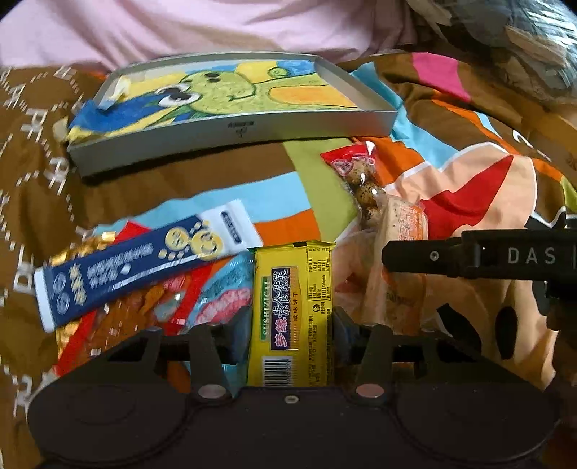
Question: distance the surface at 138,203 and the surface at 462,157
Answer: 358 millimetres

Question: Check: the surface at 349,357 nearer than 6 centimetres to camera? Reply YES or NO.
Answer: NO

